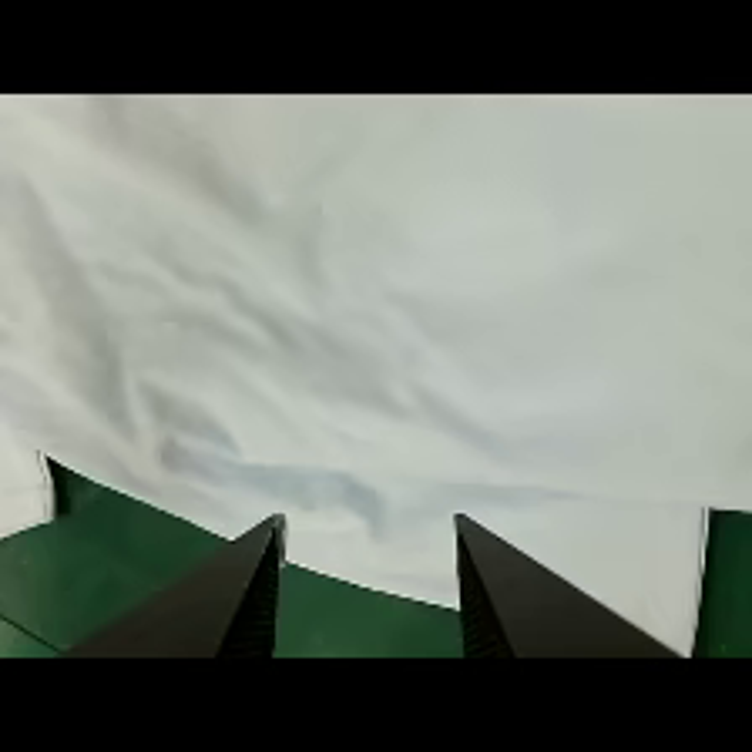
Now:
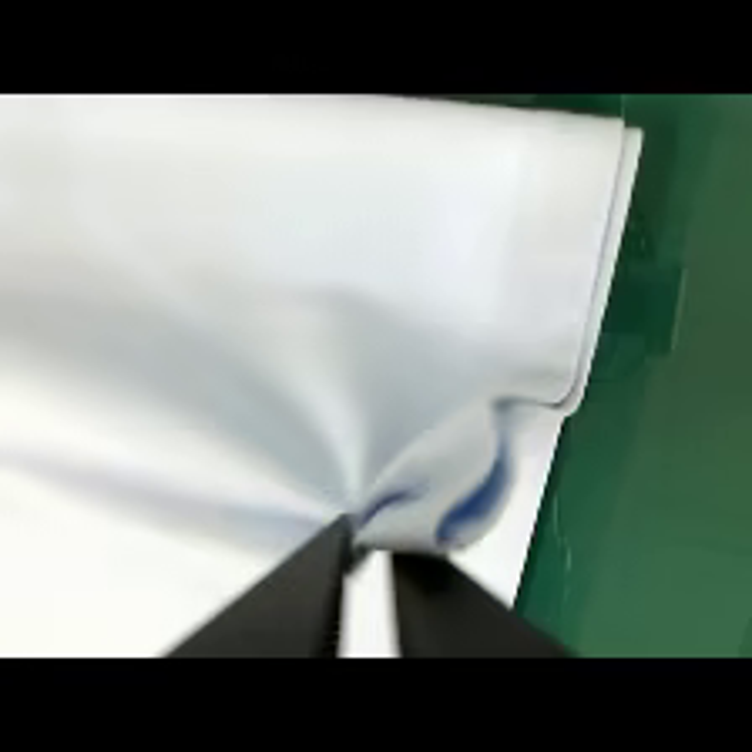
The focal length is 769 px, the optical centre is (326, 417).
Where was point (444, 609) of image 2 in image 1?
on the gripper
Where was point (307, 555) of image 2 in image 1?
on the gripper
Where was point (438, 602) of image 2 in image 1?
on the gripper
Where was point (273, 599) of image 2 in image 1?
on the gripper
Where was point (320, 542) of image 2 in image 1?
on the gripper
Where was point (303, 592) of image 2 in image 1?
on the gripper
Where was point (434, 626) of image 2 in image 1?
on the gripper
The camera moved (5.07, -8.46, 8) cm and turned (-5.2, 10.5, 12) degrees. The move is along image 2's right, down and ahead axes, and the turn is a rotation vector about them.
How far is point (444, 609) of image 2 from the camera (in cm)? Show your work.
Match in image 1: it moves with the camera, so can't triangulate
Depth ~ 14.1 cm
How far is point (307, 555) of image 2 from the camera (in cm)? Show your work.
Match in image 1: it moves with the camera, so can't triangulate
Depth ~ 16.9 cm
